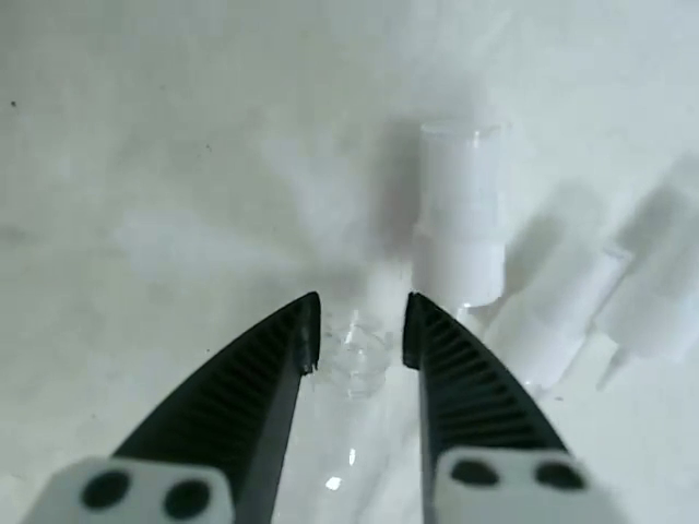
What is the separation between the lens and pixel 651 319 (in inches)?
5.69

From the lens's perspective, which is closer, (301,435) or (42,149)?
(42,149)

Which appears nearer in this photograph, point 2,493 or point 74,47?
point 74,47

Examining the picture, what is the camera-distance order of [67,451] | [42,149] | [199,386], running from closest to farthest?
1. [199,386]
2. [42,149]
3. [67,451]

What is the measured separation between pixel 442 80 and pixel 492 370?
7.0 cm

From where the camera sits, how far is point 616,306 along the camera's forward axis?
0.143 m

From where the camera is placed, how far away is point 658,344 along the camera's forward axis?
0.148m

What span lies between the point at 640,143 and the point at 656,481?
0.118 meters

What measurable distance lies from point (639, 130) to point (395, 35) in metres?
0.067

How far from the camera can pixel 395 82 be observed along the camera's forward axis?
0.122 m

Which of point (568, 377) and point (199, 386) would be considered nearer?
point (199, 386)

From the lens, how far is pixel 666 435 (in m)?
0.162

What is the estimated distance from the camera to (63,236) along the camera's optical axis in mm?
134

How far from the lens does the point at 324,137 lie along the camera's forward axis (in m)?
0.126

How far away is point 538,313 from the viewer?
0.142 metres

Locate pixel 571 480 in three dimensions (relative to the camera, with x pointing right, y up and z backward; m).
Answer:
(0.033, -0.034, -0.076)

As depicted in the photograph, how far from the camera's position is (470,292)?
13.6 cm

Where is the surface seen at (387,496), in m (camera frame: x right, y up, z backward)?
(0.010, -0.080, -0.169)

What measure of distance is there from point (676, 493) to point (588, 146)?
0.130 meters

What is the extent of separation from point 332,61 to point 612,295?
0.101m

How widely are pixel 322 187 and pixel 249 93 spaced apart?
0.029m

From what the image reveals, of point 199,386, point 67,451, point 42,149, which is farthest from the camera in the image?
point 67,451

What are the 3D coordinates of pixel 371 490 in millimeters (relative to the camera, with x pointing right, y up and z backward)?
(5, -78, -168)
